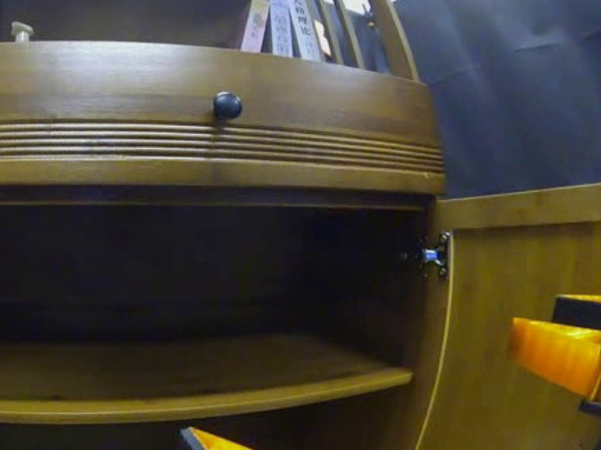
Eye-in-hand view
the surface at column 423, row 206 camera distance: 47.2 centimeters.
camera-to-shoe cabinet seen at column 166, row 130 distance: 33.8 centimeters.
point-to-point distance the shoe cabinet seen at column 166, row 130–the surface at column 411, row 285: 33.3 centimeters.
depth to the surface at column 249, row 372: 45.1 centimeters.
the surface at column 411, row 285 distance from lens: 50.6 centimeters.
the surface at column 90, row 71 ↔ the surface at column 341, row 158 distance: 23.9 centimeters.
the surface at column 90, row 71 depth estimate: 30.8 centimeters.
